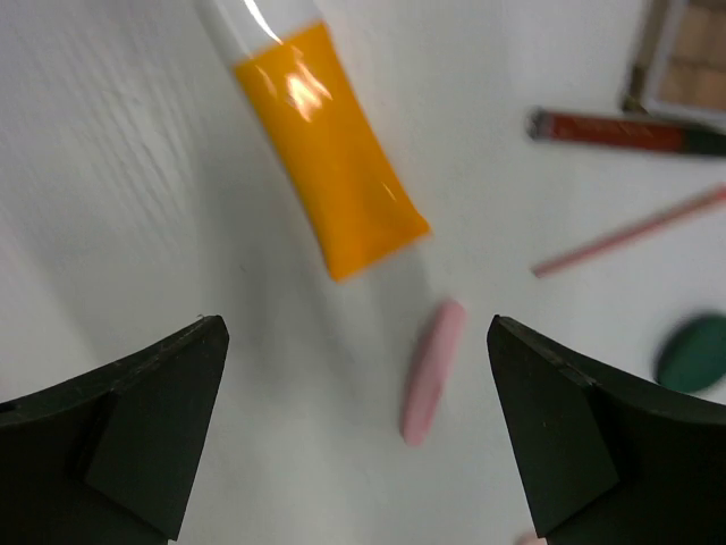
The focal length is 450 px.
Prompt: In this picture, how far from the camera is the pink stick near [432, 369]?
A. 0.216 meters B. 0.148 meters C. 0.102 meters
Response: A

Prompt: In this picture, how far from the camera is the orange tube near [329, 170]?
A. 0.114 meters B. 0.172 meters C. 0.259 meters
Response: B

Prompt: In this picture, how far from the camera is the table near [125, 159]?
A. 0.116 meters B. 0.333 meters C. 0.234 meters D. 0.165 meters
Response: D

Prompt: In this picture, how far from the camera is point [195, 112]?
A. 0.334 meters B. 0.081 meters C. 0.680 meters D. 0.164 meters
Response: D

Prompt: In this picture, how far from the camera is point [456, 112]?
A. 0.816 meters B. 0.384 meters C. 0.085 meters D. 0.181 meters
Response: D

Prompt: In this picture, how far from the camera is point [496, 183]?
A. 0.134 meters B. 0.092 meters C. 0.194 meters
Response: C

